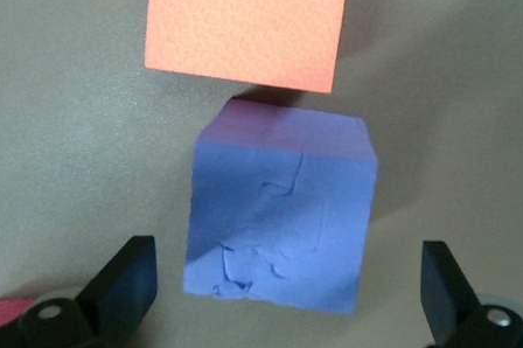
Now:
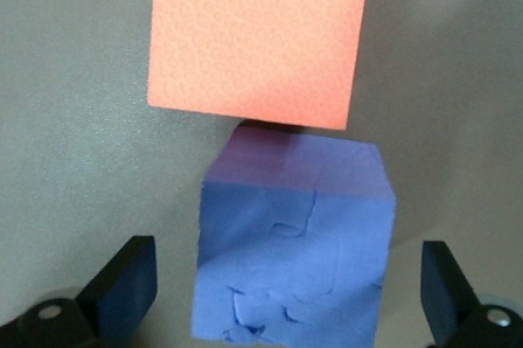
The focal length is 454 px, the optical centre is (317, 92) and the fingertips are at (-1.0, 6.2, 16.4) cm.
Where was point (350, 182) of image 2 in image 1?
[336, 146]
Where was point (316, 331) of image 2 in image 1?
[301, 286]
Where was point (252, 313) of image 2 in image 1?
[241, 269]
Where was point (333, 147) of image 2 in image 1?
[321, 119]
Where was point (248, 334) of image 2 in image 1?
[236, 289]
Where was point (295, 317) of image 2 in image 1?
[282, 273]
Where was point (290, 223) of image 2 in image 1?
[277, 183]
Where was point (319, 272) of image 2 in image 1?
[304, 230]
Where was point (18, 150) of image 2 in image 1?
[17, 120]
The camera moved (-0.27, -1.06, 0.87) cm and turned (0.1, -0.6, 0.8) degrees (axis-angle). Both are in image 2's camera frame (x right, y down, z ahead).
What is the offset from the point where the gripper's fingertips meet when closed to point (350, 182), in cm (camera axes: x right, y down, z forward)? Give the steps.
Match in image 1: (336, 146)
Lens distortion: small
With the camera's turn undone = (336, 146) rotated by (-0.1, 0.6, -0.8) degrees = (342, 147)
Disparity in y = 147 - 182 = -35 px
Pixels from centre = 147 - 92 = 55 px
Depth = (focal length * move down - pixels from centre * move ahead) / disparity = (454 * (-1.06) - 55 * 0.87) / (-35) = (-481.24 - 47.85) / (-35) = -529.09 / (-35) = 15.1 cm
Right of the camera = (x - centre x) * depth / focal length = (350 - 317) * 15.1 / 454 = 1.1 cm
Down from the camera = (y - centre y) * depth / focal length = (182 - 92) * 15.1 / 454 = 3.0 cm
Offset = (right, down, depth) - fingertips = (1.1, 3.0, 15.1) - (-1.0, 6.2, 16.4) = (2.1, -3.2, -1.3) cm
Between the fingers? no
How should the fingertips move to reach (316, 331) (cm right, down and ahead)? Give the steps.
Match in image 1: (301, 286)
Lens distortion: small
With the camera's turn undone = (301, 286) rotated by (-0.1, 0.6, -0.8) degrees = (308, 287)
Disparity in y = 287 - 331 = -44 px
Pixels from centre = 287 - 92 = 195 px
Depth = (focal length * move down - pixels from centre * move ahead) / disparity = (454 * (-1.06) - 195 * 0.87) / (-44) = (-481.24 - 169.65) / (-44) = -650.89 / (-44) = 14.8 cm
Right of the camera = (x - centre x) * depth / focal length = (316 - 317) * 14.8 / 454 = 0.0 cm
Down from the camera = (y - centre y) * depth / focal length = (331 - 92) * 14.8 / 454 = 7.8 cm
Offset = (right, down, depth) - fingertips = (0.0, 7.8, 14.8) - (-1.0, 6.2, 16.4) = (1.0, 1.6, -1.6) cm
Between the fingers? maybe
